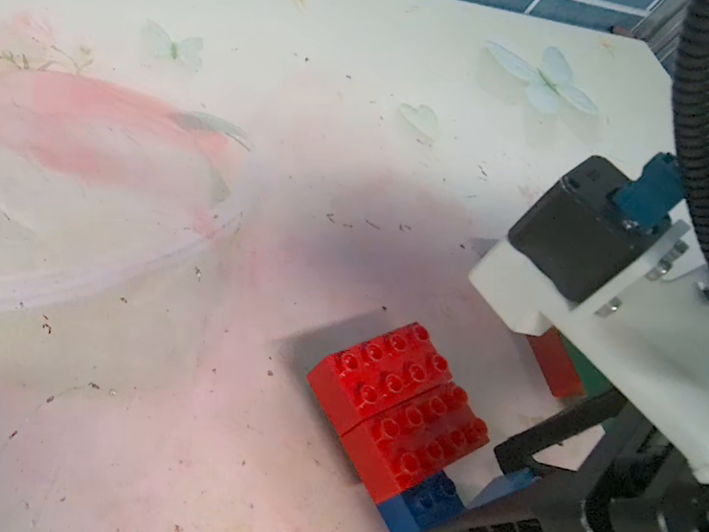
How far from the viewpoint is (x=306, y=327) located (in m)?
0.35

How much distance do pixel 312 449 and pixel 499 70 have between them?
15.90 inches

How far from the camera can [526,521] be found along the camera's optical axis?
0.23 m

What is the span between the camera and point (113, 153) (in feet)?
1.11

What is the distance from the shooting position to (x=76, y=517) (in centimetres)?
23.3

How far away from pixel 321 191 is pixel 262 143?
0.05 metres

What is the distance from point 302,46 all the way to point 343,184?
118mm

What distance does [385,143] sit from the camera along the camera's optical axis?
18.76 inches

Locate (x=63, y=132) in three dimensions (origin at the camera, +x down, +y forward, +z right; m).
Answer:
(-0.068, 0.328, -0.157)

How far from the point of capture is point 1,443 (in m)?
0.23

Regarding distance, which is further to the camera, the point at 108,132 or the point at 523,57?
the point at 523,57

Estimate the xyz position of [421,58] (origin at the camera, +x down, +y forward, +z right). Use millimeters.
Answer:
(-150, 560, 43)

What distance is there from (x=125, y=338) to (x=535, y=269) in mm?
174

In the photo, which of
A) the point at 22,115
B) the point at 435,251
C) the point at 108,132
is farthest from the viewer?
the point at 435,251

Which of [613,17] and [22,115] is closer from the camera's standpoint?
[22,115]

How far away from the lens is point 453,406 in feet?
1.09

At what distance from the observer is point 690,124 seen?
0.17 m

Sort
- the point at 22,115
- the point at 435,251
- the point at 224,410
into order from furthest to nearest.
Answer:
the point at 435,251
the point at 22,115
the point at 224,410

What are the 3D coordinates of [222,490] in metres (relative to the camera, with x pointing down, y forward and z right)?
(0.094, 0.275, -0.058)

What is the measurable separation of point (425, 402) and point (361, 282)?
90mm

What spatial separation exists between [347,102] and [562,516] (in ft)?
1.06

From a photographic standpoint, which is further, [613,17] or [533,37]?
[613,17]

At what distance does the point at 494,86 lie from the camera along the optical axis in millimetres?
595
